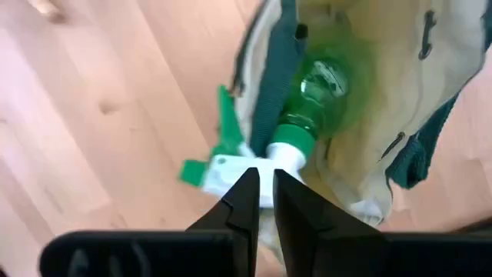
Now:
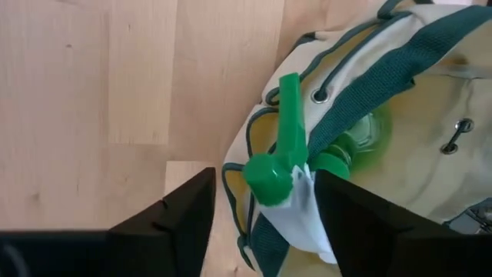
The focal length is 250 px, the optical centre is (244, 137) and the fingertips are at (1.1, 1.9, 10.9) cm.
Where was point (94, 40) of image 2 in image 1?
[139, 119]
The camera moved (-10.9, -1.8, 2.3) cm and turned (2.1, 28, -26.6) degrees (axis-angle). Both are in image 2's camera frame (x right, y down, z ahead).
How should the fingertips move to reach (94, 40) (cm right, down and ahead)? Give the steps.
Same point in image 1: (139, 119)
Lens distortion: small
Corrected for the turn = (139, 119) rotated by (-2.1, -28, 26.6) degrees = (-24, 23)
Shift in x = -24 - 94 = -118 px
Pixels from centre = -24 - 244 = -268 px
Depth = (focal length * move right - pixels from centre * move ahead) / shift = (250 * (-10.9) - (-268) * 2.3) / (-118) = (-2725 - (-616.4)) / (-118) = -2108.6 / (-118) = 17.9 cm
Right of the camera ≈ -10.9 cm
Down from the camera ≈ -7.0 cm
Offset = (right, down, depth) - fingertips = (-10.9, -7.0, 17.9) - (1.1, 1.9, 10.9) = (-12.0, -8.9, 7.0) cm
Is that point where the fingertips would close? no
